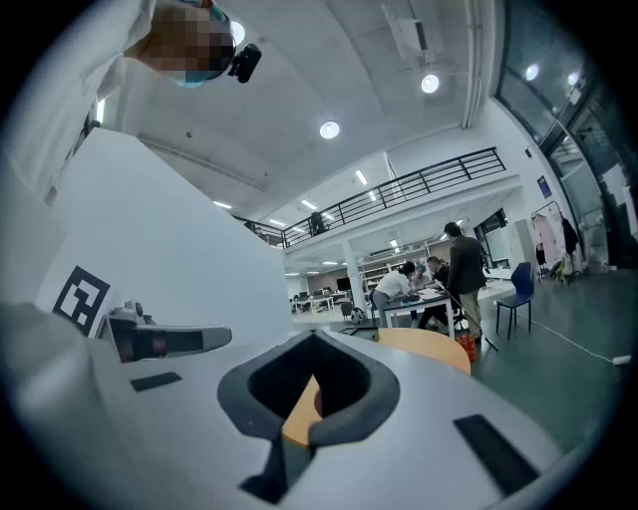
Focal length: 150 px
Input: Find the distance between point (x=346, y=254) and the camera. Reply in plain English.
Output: About 4.14 m from the camera.
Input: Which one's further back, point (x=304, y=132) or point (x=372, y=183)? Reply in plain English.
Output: Point (x=372, y=183), by depth.
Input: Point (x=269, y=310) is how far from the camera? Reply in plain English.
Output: Its depth is about 2.41 m.
